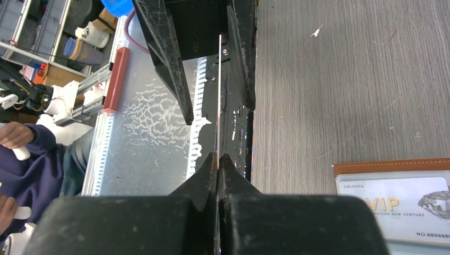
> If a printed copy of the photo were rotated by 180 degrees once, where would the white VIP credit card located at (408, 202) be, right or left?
left
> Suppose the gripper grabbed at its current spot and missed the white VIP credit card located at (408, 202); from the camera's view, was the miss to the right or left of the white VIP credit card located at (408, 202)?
left
